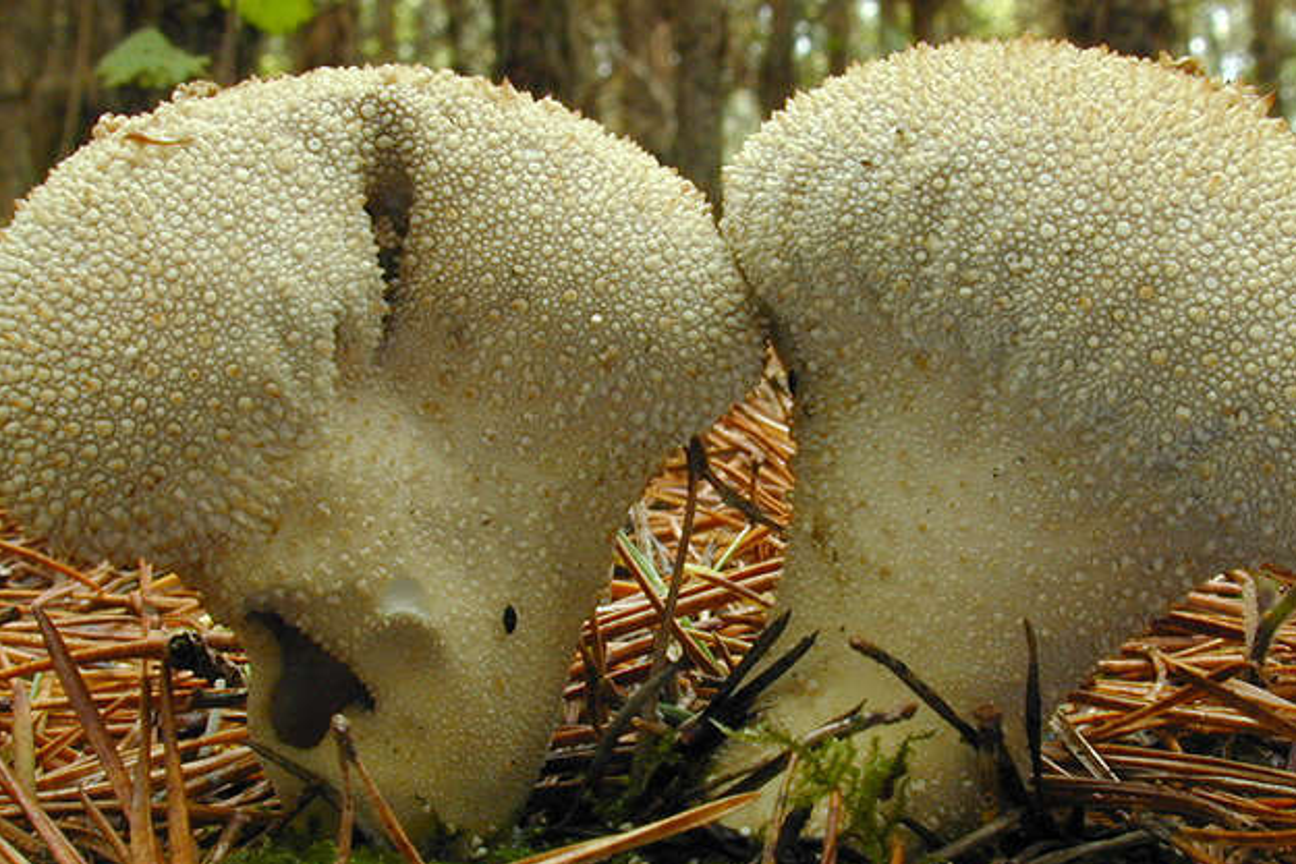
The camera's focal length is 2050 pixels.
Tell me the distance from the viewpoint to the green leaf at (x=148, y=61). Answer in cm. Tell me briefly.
The green leaf at (x=148, y=61) has a depth from the camera of 54.3 centimeters.
